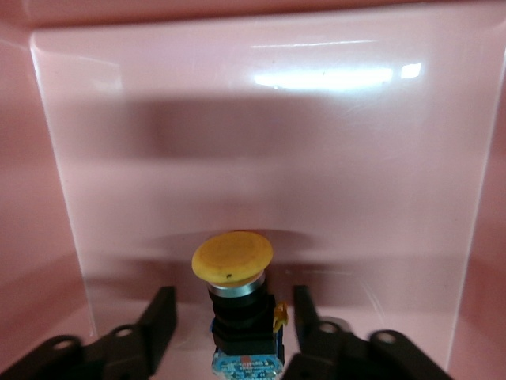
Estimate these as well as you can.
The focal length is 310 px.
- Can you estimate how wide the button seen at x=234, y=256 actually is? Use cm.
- 4.1 cm.
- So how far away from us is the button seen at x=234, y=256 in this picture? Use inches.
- 5.9 in.
